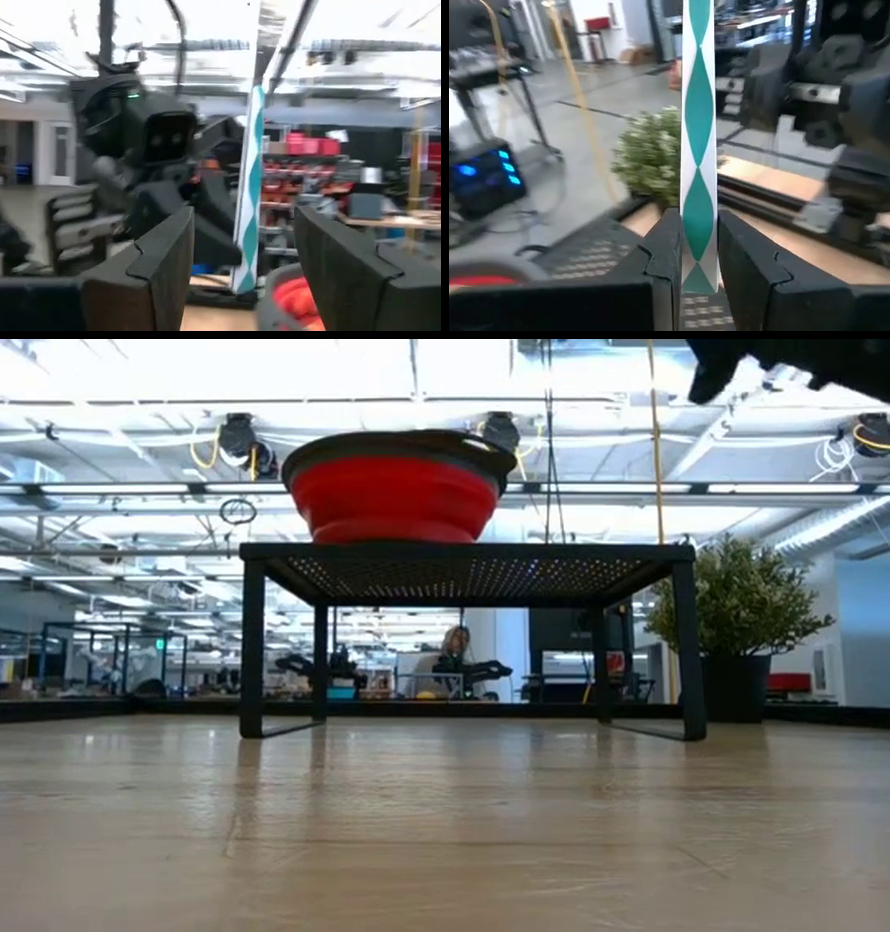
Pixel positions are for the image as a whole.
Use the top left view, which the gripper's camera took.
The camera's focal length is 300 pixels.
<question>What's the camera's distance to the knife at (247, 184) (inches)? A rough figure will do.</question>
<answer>7 inches, roughly.</answer>
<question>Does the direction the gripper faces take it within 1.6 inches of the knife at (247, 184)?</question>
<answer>yep</answer>
